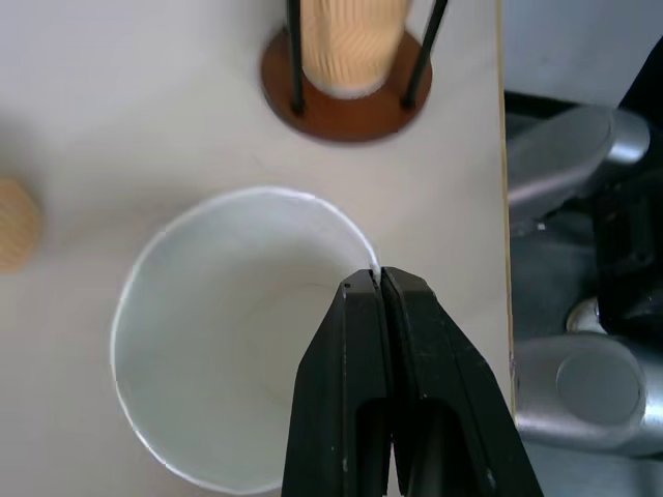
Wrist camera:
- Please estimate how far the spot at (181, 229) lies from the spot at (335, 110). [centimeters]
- That's roughly 17.3 cm.
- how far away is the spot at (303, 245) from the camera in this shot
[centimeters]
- Maybe 12.5 cm.
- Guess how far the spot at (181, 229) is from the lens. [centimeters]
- The spot at (181, 229) sits about 10.5 cm away.
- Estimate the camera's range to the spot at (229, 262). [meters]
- About 0.119 m.
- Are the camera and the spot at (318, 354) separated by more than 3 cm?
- yes
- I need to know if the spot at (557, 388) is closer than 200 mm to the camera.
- no
